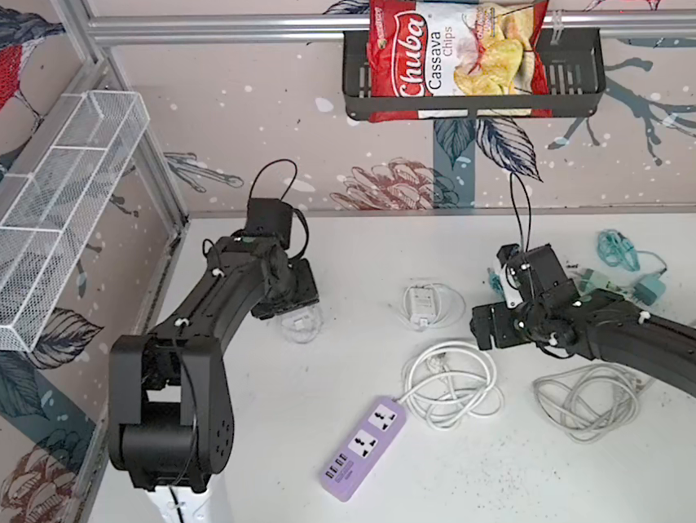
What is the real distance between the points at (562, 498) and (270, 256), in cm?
55.0
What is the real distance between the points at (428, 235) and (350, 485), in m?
0.594
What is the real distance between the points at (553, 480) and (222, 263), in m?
0.568
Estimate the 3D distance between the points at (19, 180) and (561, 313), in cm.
72.1
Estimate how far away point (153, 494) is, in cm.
54.5
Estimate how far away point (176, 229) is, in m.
1.279
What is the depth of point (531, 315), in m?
0.803
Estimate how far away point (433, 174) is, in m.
1.236
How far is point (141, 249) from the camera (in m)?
1.195
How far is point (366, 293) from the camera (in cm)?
109.8
